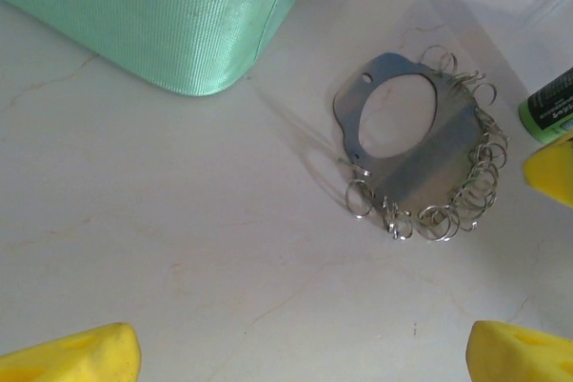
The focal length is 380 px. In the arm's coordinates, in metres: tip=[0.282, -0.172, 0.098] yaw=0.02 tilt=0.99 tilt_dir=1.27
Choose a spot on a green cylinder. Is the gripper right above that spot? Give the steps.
Green cylinder: pixel (561, 103)
Going straight down, the gripper lands at: (218, 363)
Offset right in the picture ~ 0.265 m
Offset up in the picture ~ 0.208 m
Picture right, in the arm's axes = (cos(yaw), sin(yaw)) = (cos(0.02), sin(0.02)) = (1.000, 0.020)
Picture up, in the arm's axes = (-sin(yaw), cos(yaw)) = (-0.020, 1.000)
Move = offset right * picture right + offset up * picture up = 0.265 * (1.000, 0.020) + 0.208 * (-0.020, 1.000) = (0.261, 0.213) m
New position = tip + move = (0.282, -0.172) + (0.261, 0.213) = (0.543, 0.041) m
Length of the move = sqrt(0.261**2 + 0.213**2) = 0.337 m
Lined up (within 0.02 m)? 0.337 >= 0.02, so no
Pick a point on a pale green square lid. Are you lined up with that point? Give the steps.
Pale green square lid: pixel (172, 27)
Going straight down, the gripper lands at: (218, 363)
Offset right in the picture ~ -0.045 m
Offset up in the picture ~ 0.133 m
Picture right, in the arm's axes = (cos(yaw), sin(yaw)) = (cos(0.02), sin(0.02)) = (1.000, 0.020)
Picture up, in the arm's axes = (-sin(yaw), cos(yaw)) = (-0.020, 1.000)
Move = offset right * picture right + offset up * picture up = -0.045 * (1.000, 0.020) + 0.133 * (-0.020, 1.000) = (-0.048, 0.132) m
New position = tip + move = (0.282, -0.172) + (-0.048, 0.132) = (0.234, -0.040) m
Length of the move = sqrt((-0.048)**2 + 0.132**2) = 0.140 m
Lined up (within 0.02 m)? 0.140 >= 0.02, so no
